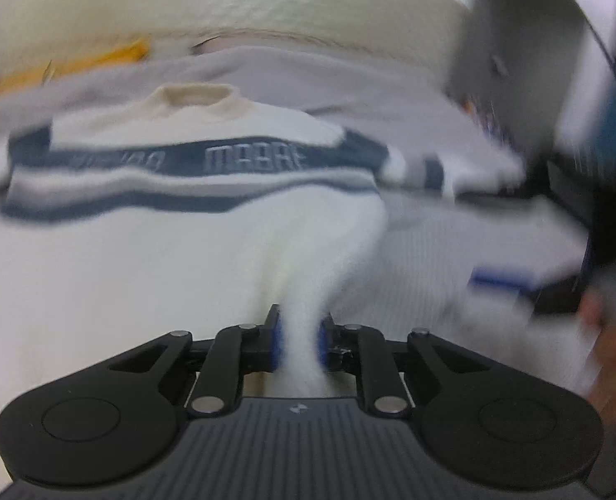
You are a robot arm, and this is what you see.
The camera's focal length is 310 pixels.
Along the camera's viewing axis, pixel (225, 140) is 440 millimetres out.
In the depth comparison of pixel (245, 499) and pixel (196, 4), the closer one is pixel (245, 499).
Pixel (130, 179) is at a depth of 307 millimetres.
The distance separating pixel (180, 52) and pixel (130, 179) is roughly 746 millimetres.
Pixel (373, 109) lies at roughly 724 millimetres from the camera.
